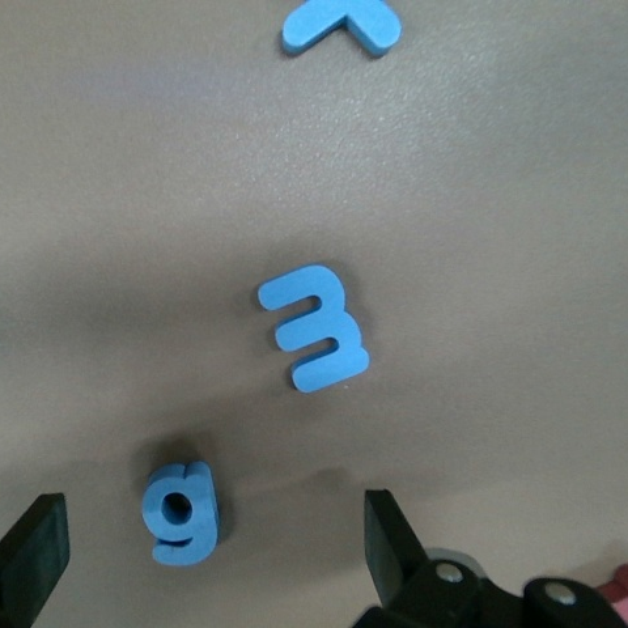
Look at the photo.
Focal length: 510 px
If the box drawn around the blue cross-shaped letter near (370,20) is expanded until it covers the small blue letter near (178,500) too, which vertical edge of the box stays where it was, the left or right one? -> right
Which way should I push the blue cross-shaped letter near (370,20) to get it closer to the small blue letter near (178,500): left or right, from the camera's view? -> left
